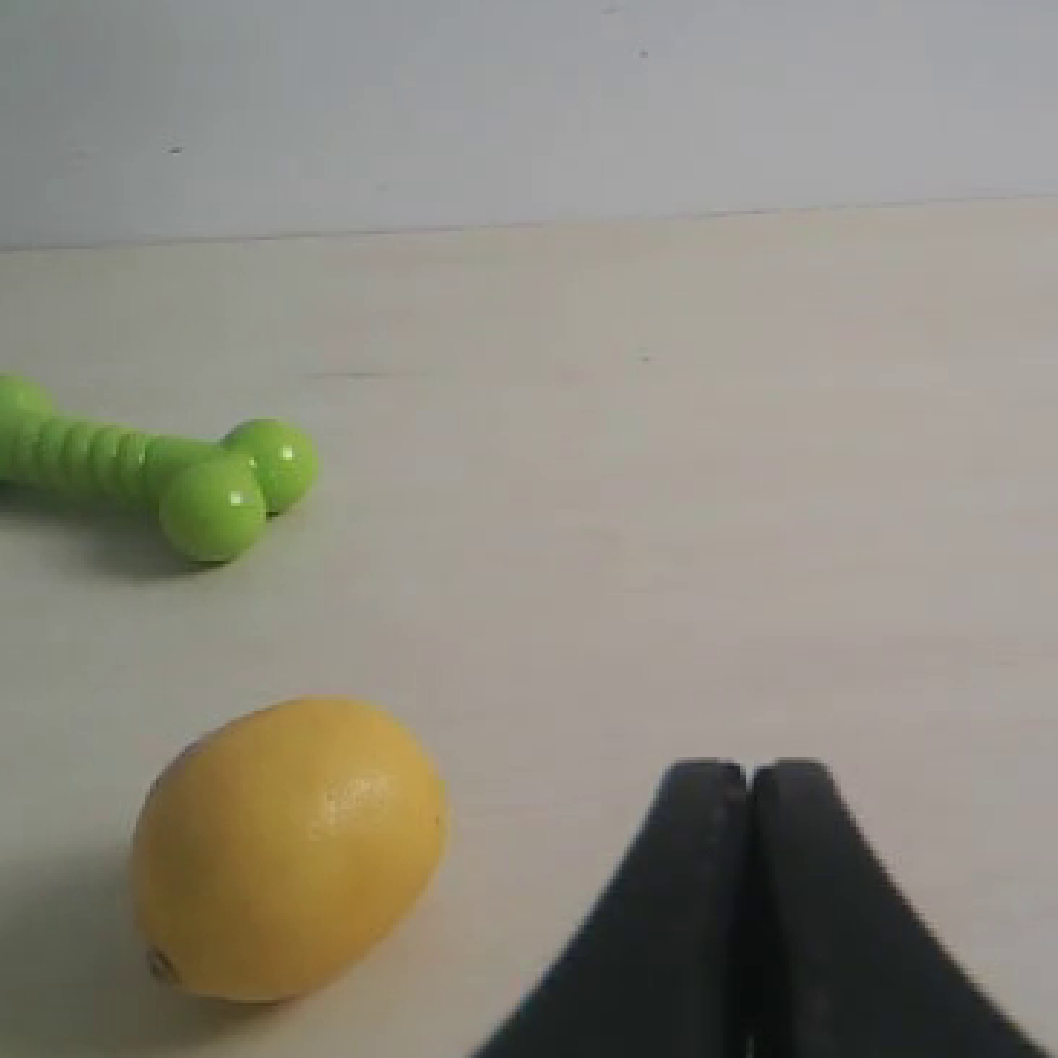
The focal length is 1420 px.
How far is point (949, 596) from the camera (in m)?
0.440
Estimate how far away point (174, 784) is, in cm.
29.4
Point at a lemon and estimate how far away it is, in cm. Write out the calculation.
Pixel: (287, 842)
Opposite edges: (244, 719), (331, 979)
Span in the image = sqrt((331 - 244)^2 + (979 - 719)^2) = 274 px
Actual span ≈ 5.7 cm
Depth = focal length * actual span / span in the image = 1420 * 5.7 / 274 = 29.5 cm
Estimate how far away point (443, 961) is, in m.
0.322
